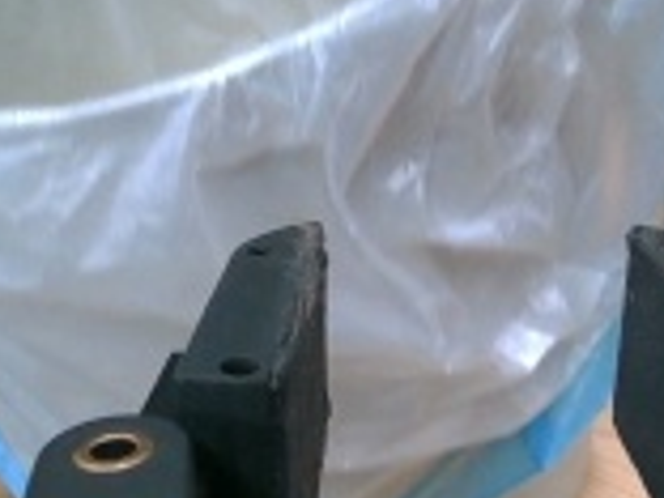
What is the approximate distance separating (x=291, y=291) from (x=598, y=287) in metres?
0.167

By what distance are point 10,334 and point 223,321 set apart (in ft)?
0.342

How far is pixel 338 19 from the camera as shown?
0.159 meters

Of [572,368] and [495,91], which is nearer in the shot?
[495,91]

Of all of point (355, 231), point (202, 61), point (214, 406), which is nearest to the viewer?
point (214, 406)

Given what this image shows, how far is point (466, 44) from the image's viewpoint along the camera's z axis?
174mm

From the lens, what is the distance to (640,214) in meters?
0.240

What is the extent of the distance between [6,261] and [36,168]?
19 millimetres

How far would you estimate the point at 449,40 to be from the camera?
0.171 m

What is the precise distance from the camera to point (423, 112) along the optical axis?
175mm

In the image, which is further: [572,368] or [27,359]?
[572,368]

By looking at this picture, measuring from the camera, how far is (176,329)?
0.169 metres

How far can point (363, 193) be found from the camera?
173 millimetres

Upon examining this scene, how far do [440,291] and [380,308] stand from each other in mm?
17

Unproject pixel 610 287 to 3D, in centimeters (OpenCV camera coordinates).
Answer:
(7.6, 1.0, 24.5)

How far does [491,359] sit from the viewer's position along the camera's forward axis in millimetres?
211

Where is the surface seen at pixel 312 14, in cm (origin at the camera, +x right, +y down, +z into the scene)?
(-0.6, -8.8, 35.0)

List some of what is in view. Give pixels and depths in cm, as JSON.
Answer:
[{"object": "bagged bin", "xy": [244, 146], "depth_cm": 15.7}]
